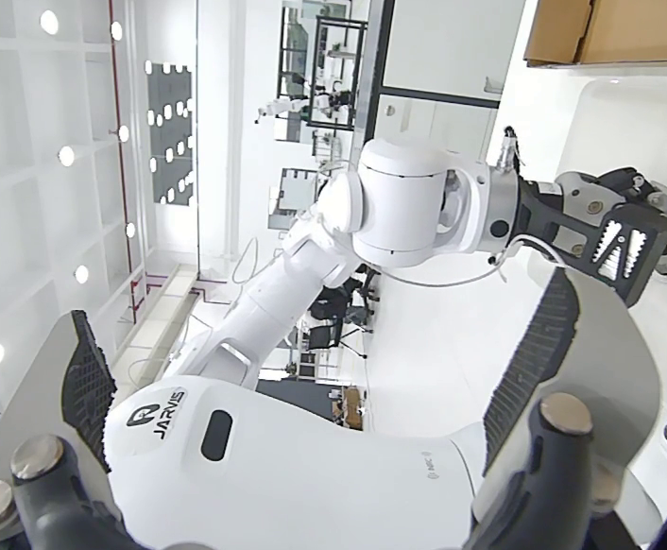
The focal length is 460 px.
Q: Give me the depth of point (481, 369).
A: The camera is 260 centimetres from point (481, 369).
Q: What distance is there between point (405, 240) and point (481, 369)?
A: About 241 centimetres, straight-line.
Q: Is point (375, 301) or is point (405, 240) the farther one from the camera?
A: Point (375, 301) lies farther out.
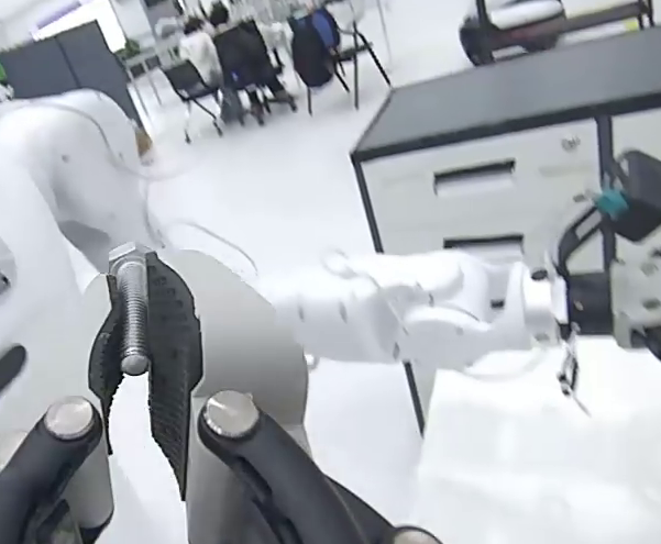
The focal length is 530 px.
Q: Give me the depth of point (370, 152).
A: The camera is 95 centimetres from point (370, 152).
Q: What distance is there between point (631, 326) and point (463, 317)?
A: About 12 centimetres, straight-line.
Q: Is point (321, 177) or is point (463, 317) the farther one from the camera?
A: Point (321, 177) lies farther out.
